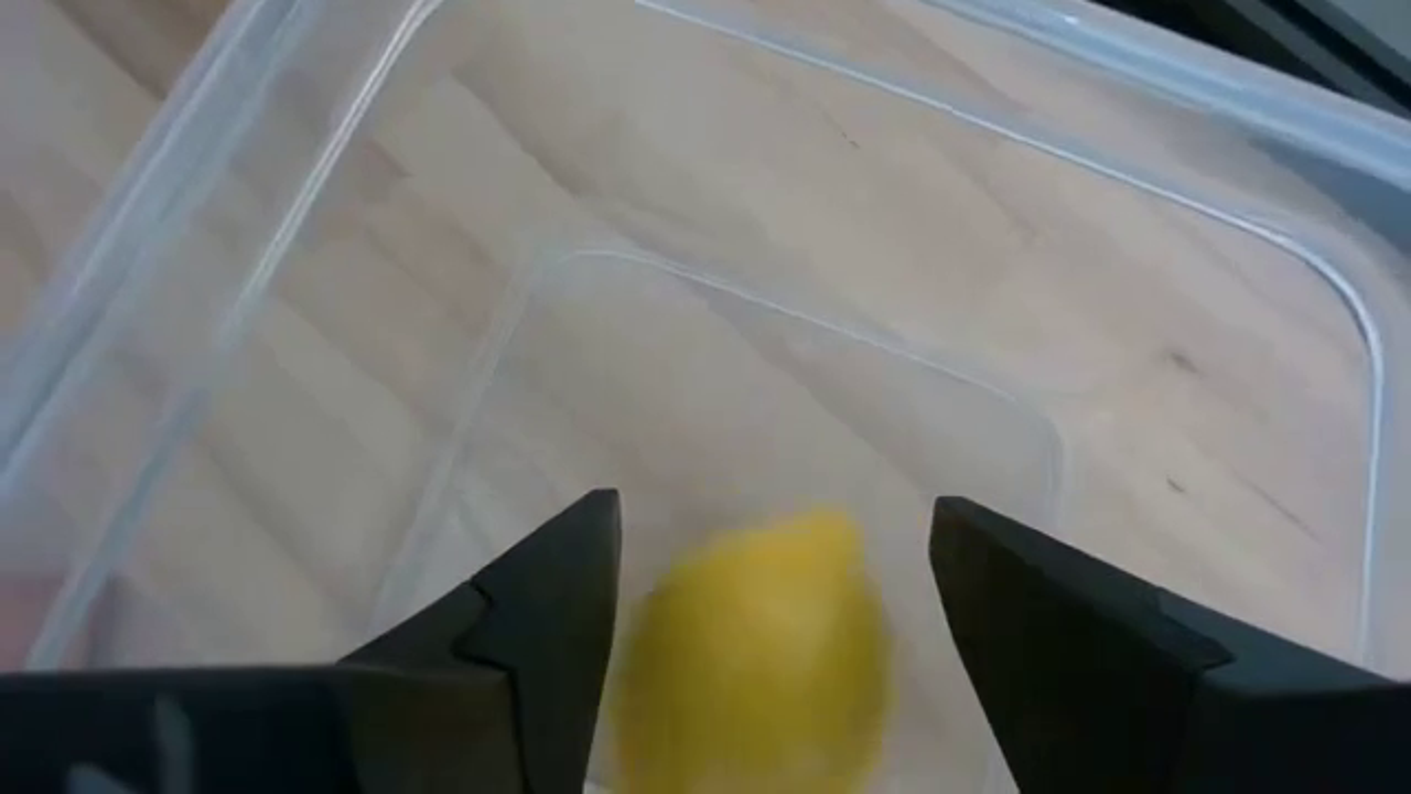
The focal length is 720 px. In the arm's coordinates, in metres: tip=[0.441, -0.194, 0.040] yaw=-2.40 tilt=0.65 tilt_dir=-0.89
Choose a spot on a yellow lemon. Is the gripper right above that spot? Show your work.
Yellow lemon: at (759, 647)
Spot straight below the gripper: (748, 543)
Offset right in the image ≈ 0.001 m
Offset up in the image ≈ -0.018 m
Image right, in the arm's axes = (cos(yaw), sin(yaw)) = (cos(-2.40), sin(-2.40)) = (-0.737, -0.675)
Image up, in the arm's axes = (-sin(yaw), cos(yaw)) = (0.675, -0.737)
Move = offset right · image right + offset up · image up = 0.001 · (-0.737, -0.675) + (-0.018) · (0.675, -0.737) = (-0.013, 0.013) m
Target = tip + move = (0.441, -0.194) + (-0.013, 0.013) = (0.428, -0.181) m
Length of the move = √((-0.013)² + 0.013²) = 0.018 m
Lined up (within 0.02 m)? 0.018 < 0.02, so yes
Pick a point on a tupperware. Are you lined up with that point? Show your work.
Tupperware: at (1235, 243)
Spot straight below the gripper: (748, 543)
Offset right in the image ≈ 0.122 m
Offset up in the image ≈ 0.074 m
Image right, in the arm's axes = (cos(yaw), sin(yaw)) = (cos(-2.40), sin(-2.40)) = (-0.737, -0.675)
Image up, in the arm's axes = (-sin(yaw), cos(yaw)) = (0.675, -0.737)
Move = offset right · image right + offset up · image up = 0.122 · (-0.737, -0.675) + 0.074 · (0.675, -0.737) = (-0.040, -0.137) m
Target = tip + move = (0.441, -0.194) + (-0.040, -0.137) = (0.401, -0.331) m
Length of the move = √((-0.040)² + (-0.137)²) = 0.143 m
Lined up (within 0.02 m)? 0.143 ≥ 0.02, so no
